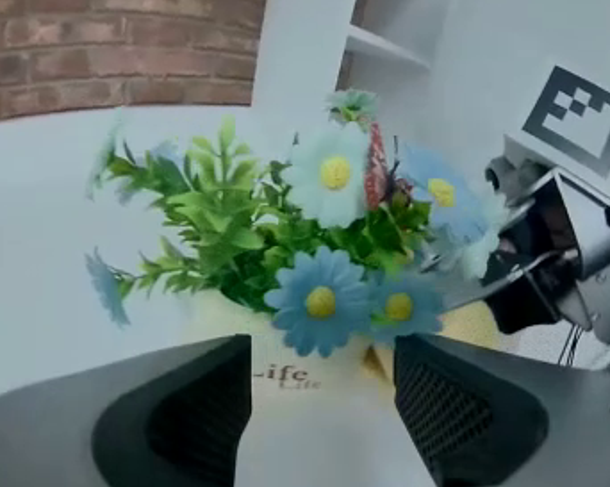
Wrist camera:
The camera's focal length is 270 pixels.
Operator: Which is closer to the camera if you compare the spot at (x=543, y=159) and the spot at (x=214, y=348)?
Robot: spot at (x=214, y=348)
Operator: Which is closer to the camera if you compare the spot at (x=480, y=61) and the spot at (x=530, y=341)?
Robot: spot at (x=530, y=341)
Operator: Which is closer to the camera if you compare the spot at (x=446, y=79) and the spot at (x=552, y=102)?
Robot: spot at (x=552, y=102)
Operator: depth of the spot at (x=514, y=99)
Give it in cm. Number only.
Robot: 35.9
